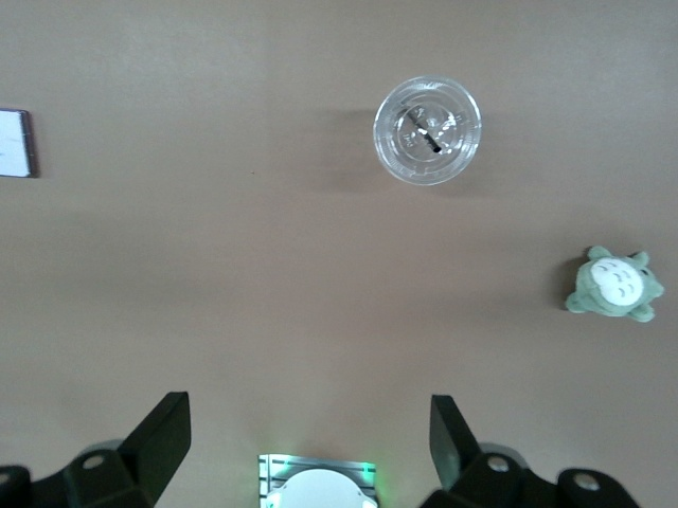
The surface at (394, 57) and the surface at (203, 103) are 24.6 cm apart.
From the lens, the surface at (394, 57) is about 49.2 cm away.
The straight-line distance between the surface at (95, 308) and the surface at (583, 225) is 71.0 cm.
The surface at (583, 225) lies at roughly 53.8 cm from the camera.
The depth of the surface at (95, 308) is 62.2 cm.
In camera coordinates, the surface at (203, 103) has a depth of 52.1 cm.
